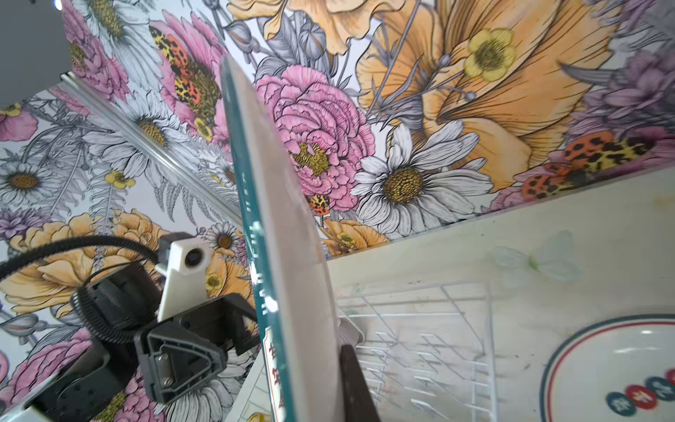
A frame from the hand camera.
Checking: how far is pixel 172,398 from my camera right now? Roughly is fine. Answer: ~21 cm.
Checking: how far is pixel 132,346 from my camera right now? Roughly is fine. Answer: ~30 cm.
Checking: how far is pixel 317,150 from my camera right now? Roughly is fine. Answer: ~56 cm.
Checking: how far is pixel 195,232 from my camera right now? Roughly is fine. Answer: ~84 cm.
Checking: how far is pixel 386,313 from my camera right now? Roughly is fine. Answer: ~50 cm.
Checking: how far is pixel 540,102 from my camera right now? Roughly is fine. Answer: ~34 cm.
Taking depth into account, what's the distance between pixel 540,102 and pixel 195,232? Roughly is fine. Answer: ~95 cm.
Now find how far pixel 172,398 is from pixel 386,313. Roughly is fine. Answer: ~39 cm.
